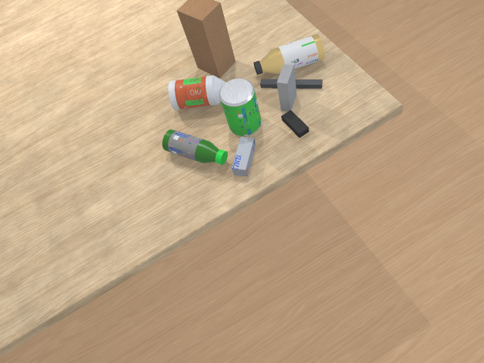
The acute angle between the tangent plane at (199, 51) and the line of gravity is 0°.
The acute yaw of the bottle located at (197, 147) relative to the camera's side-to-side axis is 26°.
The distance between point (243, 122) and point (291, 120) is 10.6cm.
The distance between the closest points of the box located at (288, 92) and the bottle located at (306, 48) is 4.6cm.
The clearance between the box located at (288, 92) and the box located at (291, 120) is 0.6cm.
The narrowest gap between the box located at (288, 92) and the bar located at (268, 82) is 1.4cm.
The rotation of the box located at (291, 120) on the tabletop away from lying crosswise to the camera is 56°.
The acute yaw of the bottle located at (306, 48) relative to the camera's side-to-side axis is 16°.
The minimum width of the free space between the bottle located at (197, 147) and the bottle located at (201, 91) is 6.5cm.
